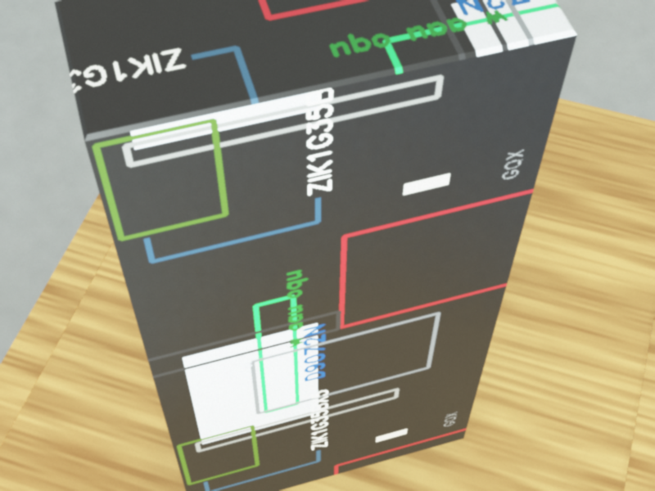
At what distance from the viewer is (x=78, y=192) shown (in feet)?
6.503

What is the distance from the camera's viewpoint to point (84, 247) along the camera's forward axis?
40.1 cm

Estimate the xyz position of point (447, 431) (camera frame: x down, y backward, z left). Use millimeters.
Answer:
(63, -346, -41)

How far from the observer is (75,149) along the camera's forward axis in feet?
6.706

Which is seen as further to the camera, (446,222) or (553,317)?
(553,317)

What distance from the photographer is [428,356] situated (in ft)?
0.967

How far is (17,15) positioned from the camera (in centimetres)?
226.0

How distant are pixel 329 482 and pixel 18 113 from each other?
189.5 centimetres

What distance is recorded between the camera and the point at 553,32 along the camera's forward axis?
19.8 centimetres

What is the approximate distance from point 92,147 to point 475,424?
0.214 meters

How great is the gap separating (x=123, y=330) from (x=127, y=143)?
0.669 feet

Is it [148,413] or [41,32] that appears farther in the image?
[41,32]

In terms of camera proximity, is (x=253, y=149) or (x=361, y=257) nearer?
(x=253, y=149)

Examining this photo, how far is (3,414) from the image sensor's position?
0.360m

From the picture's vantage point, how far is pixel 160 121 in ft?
0.607

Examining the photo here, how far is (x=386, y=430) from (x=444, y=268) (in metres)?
0.091

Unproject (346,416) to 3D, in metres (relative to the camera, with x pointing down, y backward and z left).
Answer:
(0.052, -0.312, -0.006)
